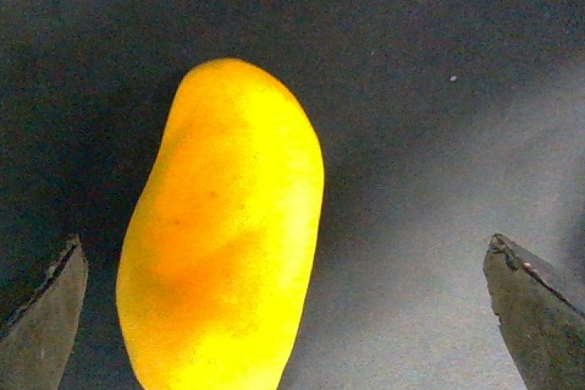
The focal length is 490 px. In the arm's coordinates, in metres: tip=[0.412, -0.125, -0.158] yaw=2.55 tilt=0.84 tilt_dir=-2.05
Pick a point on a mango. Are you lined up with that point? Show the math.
Mango: at (220, 241)
Where the gripper would land, going straight down: (280, 259)
Offset right in the picture ≈ -0.016 m
Offset up in the picture ≈ 0.005 m
Picture right, in the arm's axes = (cos(yaw), sin(yaw)) = (cos(2.55), sin(2.55)) = (-0.830, 0.558)
Picture up, in the arm's axes = (-sin(yaw), cos(yaw)) = (-0.558, -0.830)
Move = offset right * picture right + offset up * picture up = -0.016 * (-0.830, 0.558) + 0.005 * (-0.558, -0.830) = (0.010, -0.013) m
New position = tip + move = (0.412, -0.125) + (0.010, -0.013) = (0.422, -0.138) m
Distance to move = sqrt(0.010^2 + (-0.013)^2) = 0.016 m
Lined up (within 0.02 m)? 0.016 < 0.02, so yes
